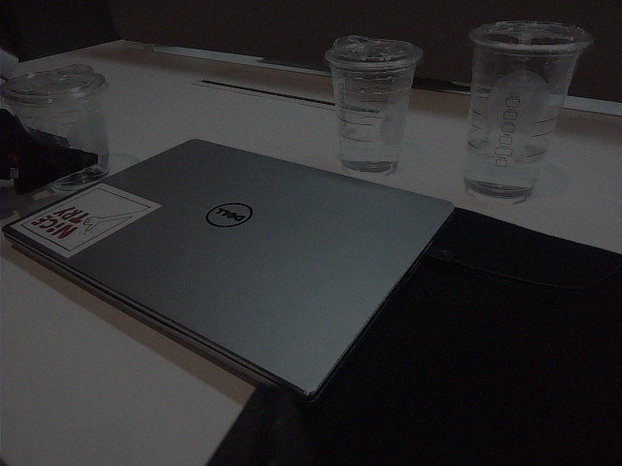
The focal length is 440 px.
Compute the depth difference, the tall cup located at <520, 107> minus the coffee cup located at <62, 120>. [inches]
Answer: -2.4 inches
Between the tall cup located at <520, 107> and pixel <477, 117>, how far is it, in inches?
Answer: 1.5 inches
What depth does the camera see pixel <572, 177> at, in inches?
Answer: 18.1 inches
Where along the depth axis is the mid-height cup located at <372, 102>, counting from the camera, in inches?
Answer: 16.7 inches
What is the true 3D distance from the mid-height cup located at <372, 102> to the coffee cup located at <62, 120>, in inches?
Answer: 11.7 inches
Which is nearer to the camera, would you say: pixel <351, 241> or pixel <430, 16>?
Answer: pixel <351, 241>
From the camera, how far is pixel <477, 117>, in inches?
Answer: 15.4 inches
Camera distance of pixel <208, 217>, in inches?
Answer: 14.8 inches
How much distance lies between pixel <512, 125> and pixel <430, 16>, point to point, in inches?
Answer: 14.4 inches
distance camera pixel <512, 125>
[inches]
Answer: 14.7 inches
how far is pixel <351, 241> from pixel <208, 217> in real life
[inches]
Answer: 5.0 inches
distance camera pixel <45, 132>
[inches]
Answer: 16.8 inches
